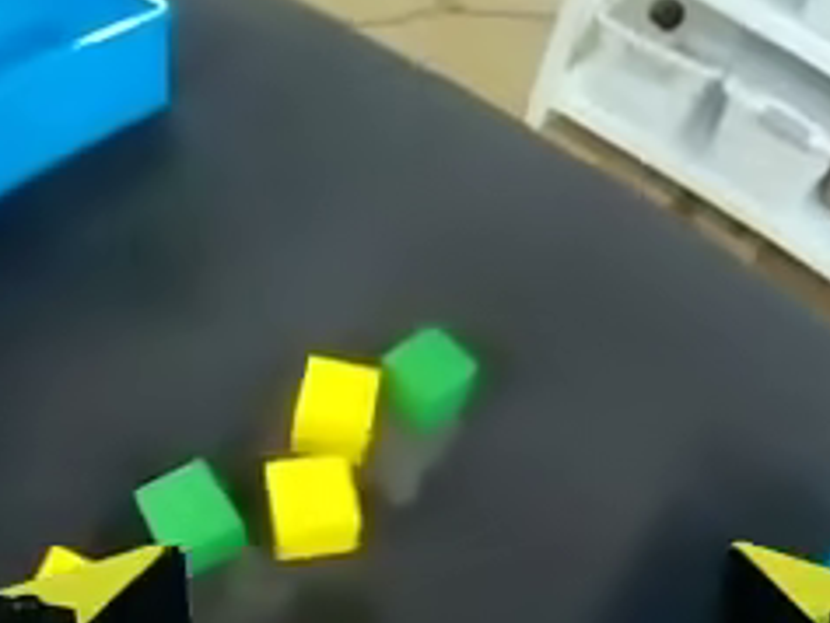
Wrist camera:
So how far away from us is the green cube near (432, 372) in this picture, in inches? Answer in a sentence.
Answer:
Relative to the camera, the green cube near (432, 372) sits at a depth of 12.1 inches.
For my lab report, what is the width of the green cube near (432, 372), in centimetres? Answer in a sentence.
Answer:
The true width of the green cube near (432, 372) is 3.8 centimetres.
